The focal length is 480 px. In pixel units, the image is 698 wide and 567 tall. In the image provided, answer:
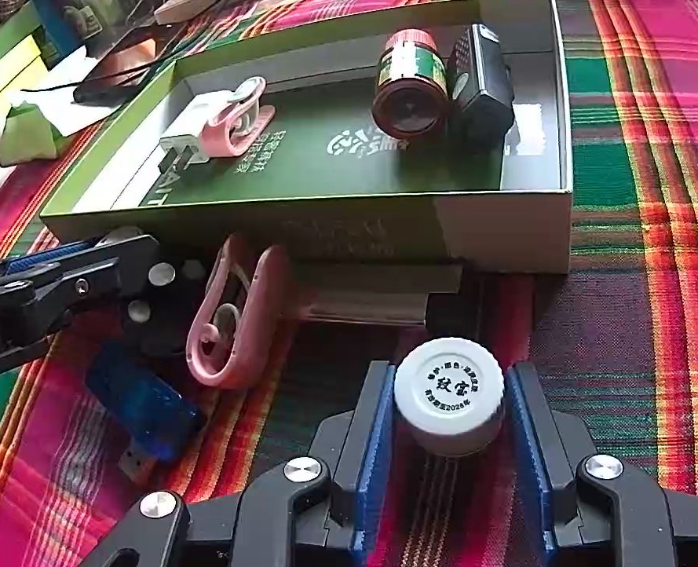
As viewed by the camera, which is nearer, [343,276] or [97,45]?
[343,276]

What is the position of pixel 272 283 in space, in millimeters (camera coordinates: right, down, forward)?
(-24, 0, 148)

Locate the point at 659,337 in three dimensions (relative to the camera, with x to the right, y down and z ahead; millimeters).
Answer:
(86, 17, 116)

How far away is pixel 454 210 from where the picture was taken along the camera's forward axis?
5.09 inches

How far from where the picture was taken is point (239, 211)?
0.513 ft

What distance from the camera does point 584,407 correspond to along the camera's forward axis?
11.4cm

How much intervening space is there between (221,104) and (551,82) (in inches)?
6.72

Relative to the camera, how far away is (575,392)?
0.385 feet

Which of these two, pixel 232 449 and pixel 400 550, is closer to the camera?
pixel 400 550

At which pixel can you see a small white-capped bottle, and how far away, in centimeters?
[450,396], 11.2 centimeters

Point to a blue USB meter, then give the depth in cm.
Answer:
[144,408], 14.9 cm

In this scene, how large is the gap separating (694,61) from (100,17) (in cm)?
73.9

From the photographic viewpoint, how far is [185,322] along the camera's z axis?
16.2cm

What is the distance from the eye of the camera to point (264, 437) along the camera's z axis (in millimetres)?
143

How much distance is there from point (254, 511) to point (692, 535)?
7.1cm

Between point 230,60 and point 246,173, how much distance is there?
0.103m

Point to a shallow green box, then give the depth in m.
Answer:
[371, 232], 0.146 m

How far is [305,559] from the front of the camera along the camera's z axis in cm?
7.0

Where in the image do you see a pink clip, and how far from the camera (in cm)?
[238,318], 14.7 cm

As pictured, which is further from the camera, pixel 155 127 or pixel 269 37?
pixel 155 127

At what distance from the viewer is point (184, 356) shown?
0.173 m
